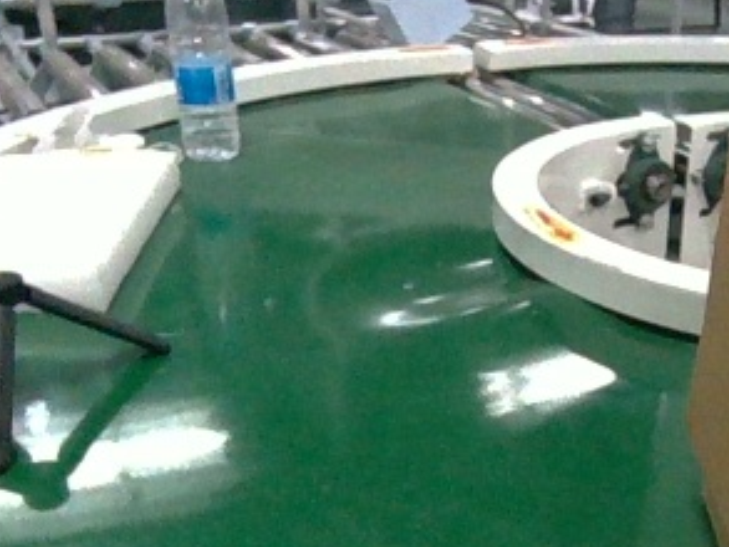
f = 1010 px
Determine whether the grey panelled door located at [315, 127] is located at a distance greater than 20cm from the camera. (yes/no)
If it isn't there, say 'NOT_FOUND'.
NOT_FOUND
distance from camera to the conveyor located at [371, 533] (centimetres)? Roughly is fine. If it isn't there, say 'NOT_FOUND'.
~49cm
